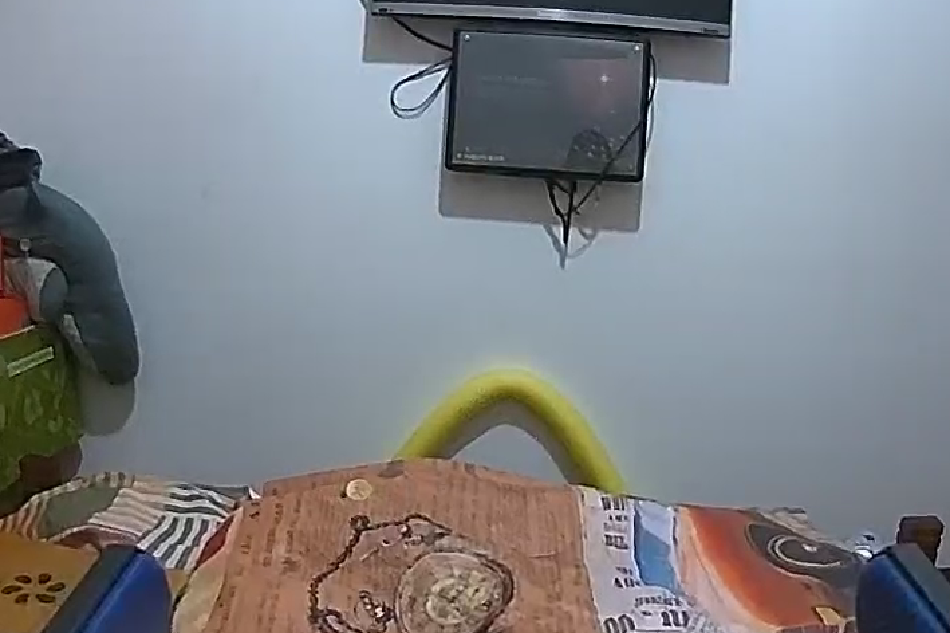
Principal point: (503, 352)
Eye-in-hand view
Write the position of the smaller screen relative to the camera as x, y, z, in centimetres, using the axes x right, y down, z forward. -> (7.7, -43.3, 159.2)
